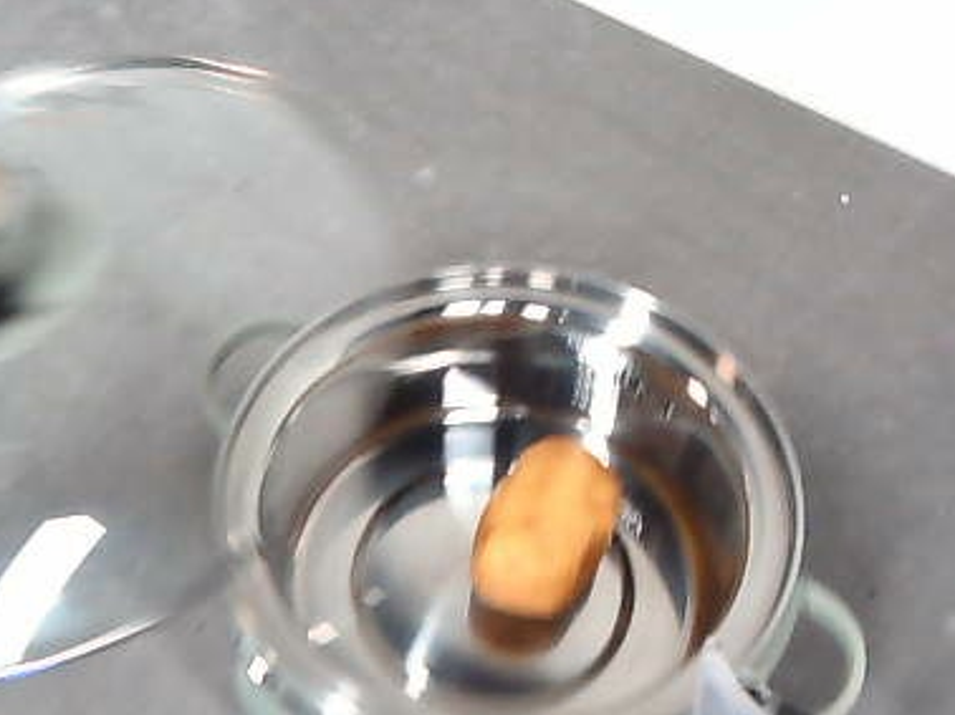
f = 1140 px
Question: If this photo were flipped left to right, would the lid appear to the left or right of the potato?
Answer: Right

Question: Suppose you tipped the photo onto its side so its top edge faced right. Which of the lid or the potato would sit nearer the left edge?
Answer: The potato

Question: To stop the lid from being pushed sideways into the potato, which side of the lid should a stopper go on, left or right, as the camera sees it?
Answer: Right

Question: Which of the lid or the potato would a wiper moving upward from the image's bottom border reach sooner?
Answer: The potato

